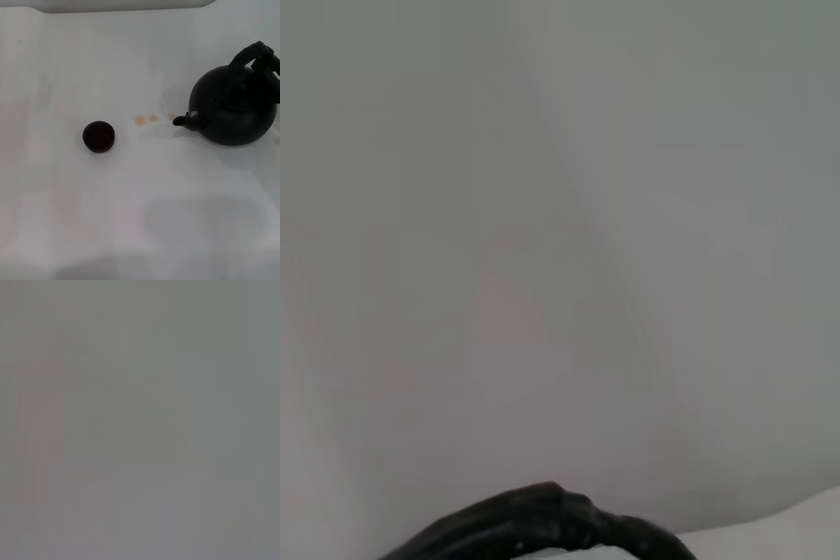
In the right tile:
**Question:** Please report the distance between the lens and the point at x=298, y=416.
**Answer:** 54.1 cm

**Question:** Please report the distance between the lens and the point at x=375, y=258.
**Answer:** 48.3 cm

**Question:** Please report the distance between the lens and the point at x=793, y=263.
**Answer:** 40.6 cm

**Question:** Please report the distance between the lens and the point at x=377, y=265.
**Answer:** 48.4 cm

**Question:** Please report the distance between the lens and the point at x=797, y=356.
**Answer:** 41.9 cm

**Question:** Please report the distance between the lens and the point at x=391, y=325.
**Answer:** 49.4 cm

